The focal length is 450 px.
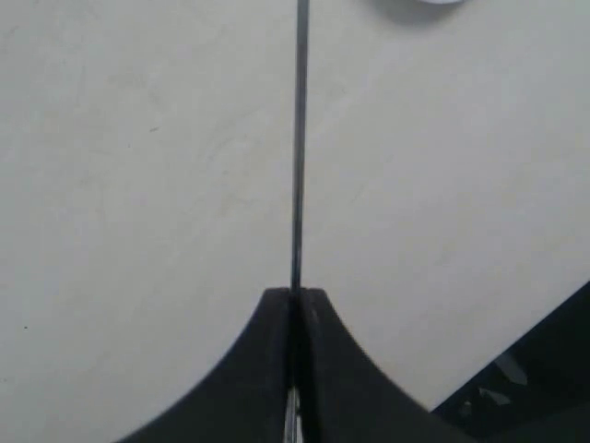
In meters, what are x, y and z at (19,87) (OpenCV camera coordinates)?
(-0.142, -0.059, 0.238)

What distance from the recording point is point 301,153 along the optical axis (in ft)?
0.82

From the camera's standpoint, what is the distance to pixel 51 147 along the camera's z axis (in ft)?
0.81

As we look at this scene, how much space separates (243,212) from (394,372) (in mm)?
142

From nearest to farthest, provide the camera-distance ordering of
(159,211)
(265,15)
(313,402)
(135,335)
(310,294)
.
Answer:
(313,402) → (310,294) → (265,15) → (159,211) → (135,335)

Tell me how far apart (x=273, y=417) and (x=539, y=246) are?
9.96 inches

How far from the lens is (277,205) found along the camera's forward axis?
0.26 m

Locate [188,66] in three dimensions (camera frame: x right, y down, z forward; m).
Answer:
(-0.054, -0.070, 0.237)

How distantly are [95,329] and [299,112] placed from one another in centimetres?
18.1

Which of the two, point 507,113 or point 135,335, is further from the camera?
point 135,335

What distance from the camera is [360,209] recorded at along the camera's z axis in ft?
0.86

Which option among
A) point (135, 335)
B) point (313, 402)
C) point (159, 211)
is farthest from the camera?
point (135, 335)

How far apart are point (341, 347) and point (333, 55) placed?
18.3cm

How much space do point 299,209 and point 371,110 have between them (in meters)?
0.07

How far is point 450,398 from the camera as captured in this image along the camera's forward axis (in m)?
0.30

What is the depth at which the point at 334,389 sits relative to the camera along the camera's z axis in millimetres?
73

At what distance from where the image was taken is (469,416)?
320 millimetres

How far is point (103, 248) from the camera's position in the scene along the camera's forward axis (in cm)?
26.5

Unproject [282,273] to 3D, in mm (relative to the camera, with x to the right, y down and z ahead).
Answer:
(-6, 44, 271)

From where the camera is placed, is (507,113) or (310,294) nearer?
(310,294)

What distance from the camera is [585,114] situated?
248 millimetres

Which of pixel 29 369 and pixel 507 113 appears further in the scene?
pixel 29 369

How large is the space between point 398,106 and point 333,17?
0.06 m
